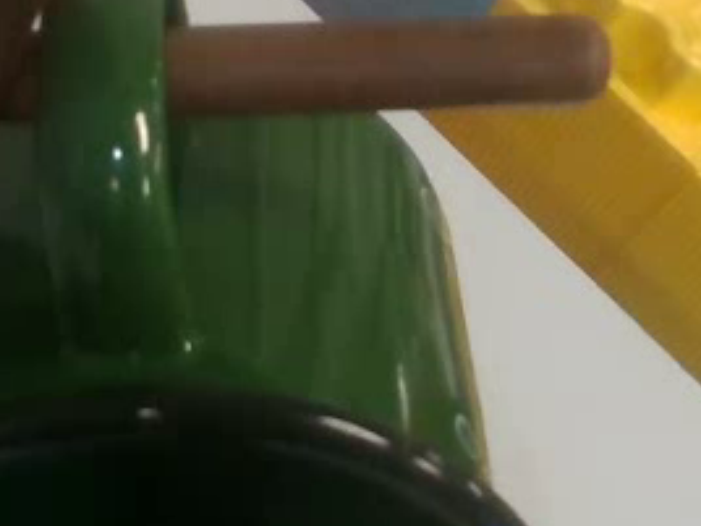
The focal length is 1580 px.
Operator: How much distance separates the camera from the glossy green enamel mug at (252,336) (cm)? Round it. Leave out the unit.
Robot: 16
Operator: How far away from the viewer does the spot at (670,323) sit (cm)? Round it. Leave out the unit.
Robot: 94
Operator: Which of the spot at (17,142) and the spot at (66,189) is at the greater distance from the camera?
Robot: spot at (17,142)
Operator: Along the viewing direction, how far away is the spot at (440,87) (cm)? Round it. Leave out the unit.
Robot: 16
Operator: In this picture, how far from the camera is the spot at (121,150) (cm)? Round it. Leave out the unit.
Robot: 15
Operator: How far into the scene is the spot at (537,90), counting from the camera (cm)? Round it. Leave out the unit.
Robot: 16
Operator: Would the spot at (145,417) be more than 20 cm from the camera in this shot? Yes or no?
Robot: no
